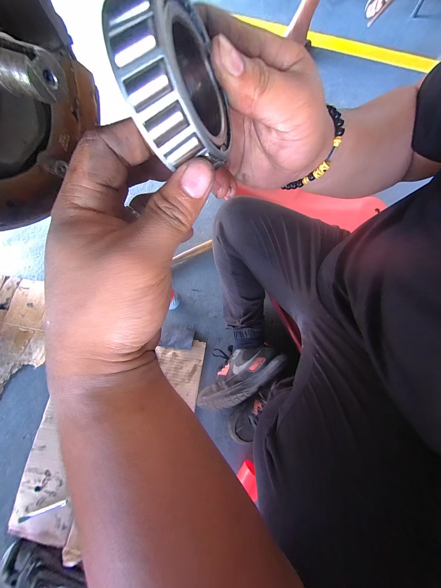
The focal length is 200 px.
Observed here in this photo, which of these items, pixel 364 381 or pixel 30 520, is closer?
pixel 364 381

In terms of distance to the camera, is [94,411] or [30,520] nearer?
[94,411]

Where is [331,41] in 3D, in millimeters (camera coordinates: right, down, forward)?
(576, -1315, 1024)

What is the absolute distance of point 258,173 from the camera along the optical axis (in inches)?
7.05

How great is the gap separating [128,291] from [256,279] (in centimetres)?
46.9

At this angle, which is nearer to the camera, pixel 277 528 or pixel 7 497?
pixel 277 528

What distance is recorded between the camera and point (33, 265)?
2.389 ft

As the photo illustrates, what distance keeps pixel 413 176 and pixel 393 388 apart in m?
0.297

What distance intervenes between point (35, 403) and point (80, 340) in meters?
0.795

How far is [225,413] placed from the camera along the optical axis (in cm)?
58.1

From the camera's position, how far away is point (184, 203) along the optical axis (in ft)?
0.316

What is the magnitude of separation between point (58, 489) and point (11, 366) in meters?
0.397

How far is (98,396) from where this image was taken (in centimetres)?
9.2

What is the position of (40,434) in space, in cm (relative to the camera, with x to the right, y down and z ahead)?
(-51.8, 40.3, 56.4)

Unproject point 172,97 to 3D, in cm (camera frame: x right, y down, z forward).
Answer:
(-1.9, -7.5, 7.5)

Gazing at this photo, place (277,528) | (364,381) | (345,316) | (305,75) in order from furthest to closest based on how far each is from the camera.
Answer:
(345,316)
(364,381)
(277,528)
(305,75)

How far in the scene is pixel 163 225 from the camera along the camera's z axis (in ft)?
0.301

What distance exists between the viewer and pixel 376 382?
244mm

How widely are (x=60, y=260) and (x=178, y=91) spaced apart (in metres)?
0.082

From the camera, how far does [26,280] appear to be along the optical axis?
722 millimetres

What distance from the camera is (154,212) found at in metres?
0.092

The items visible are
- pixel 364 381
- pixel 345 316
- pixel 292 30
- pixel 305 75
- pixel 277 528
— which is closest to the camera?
pixel 305 75

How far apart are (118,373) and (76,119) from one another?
352mm
